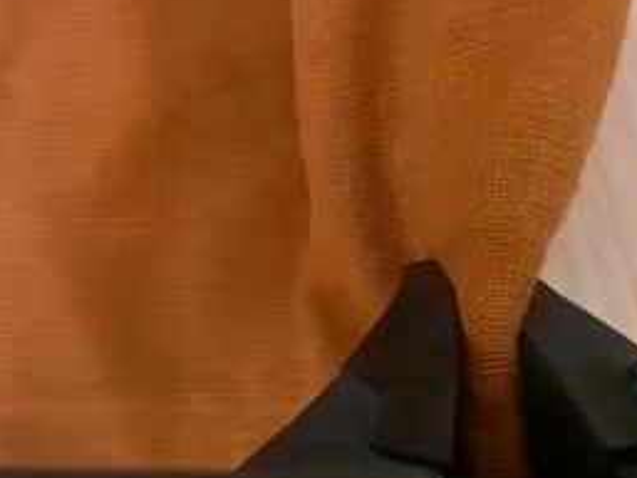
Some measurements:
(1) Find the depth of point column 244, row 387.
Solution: 136 mm
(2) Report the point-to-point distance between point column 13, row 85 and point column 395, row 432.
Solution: 93 mm
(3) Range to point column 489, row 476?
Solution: 87 mm
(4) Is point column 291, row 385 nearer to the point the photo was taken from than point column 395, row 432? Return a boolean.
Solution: false
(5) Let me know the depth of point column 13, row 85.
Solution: 129 mm
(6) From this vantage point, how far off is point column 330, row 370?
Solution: 136 mm
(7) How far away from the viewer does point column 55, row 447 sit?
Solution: 132 mm
